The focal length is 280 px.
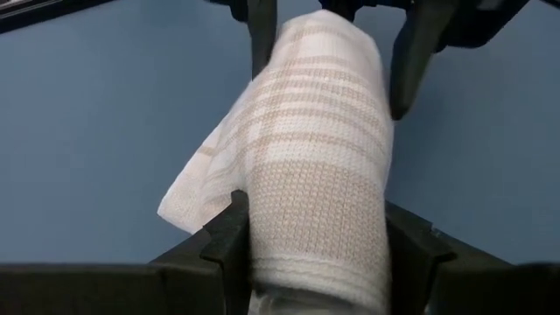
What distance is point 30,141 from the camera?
0.260 m

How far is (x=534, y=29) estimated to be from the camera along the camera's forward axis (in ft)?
0.744

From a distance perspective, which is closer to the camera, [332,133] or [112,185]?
[332,133]

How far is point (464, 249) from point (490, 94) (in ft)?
0.584

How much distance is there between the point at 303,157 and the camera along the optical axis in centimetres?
9.3

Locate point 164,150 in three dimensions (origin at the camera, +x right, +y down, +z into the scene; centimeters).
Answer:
(-9.1, -0.8, 21.9)

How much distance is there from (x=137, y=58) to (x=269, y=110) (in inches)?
11.22

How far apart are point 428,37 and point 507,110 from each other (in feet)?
0.336

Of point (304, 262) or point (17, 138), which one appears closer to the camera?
point (304, 262)

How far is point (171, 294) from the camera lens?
0.037 metres

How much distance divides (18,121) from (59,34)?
0.202m

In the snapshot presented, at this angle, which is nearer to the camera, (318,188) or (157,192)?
(318,188)

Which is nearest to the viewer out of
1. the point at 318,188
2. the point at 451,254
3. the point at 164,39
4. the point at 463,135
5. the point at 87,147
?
the point at 451,254

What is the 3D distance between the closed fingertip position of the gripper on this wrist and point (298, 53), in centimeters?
6.6

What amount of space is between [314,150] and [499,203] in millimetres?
120

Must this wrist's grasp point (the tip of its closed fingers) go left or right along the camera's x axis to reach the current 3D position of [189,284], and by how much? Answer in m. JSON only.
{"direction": "left", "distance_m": 0.024}

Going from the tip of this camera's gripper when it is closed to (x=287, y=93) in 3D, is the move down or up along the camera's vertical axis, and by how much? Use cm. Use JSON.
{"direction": "up", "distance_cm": 4.6}

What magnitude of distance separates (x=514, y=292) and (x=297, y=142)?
0.068 m

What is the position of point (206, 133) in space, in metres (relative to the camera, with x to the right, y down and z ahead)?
(-0.059, -0.021, 0.222)

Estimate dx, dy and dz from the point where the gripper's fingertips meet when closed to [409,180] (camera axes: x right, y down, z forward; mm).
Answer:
(65, -7, 57)

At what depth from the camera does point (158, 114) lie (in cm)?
25.0

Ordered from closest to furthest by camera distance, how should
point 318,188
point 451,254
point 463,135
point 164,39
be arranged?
point 451,254 → point 318,188 → point 463,135 → point 164,39

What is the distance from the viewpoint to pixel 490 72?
0.207 meters

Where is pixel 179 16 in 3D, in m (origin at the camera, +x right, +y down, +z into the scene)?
(-0.137, -0.193, 0.375)

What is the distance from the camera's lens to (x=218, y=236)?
0.069 m

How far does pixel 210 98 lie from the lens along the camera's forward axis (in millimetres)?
250

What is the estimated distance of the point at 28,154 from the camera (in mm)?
248
